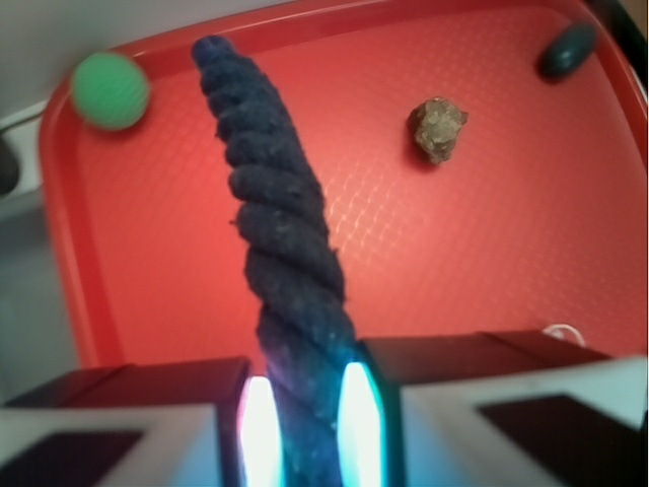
Q: How far is the surface at x=531, y=196 beyond the tray at pixel x=62, y=253 as seen from the camera, in inches?
A: 1.5 inches
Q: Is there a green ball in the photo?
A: Yes, there is.
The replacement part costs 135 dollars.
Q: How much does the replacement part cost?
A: 135 dollars
Q: depth from camera for the surface at x=31, y=360
In inches, please.
A: 6.9 inches
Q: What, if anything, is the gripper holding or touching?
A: The gripper has a dark blue, twisted, rope-like object between its jaws.
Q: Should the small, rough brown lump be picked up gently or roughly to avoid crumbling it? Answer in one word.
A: Gently
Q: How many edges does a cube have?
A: 12 edges
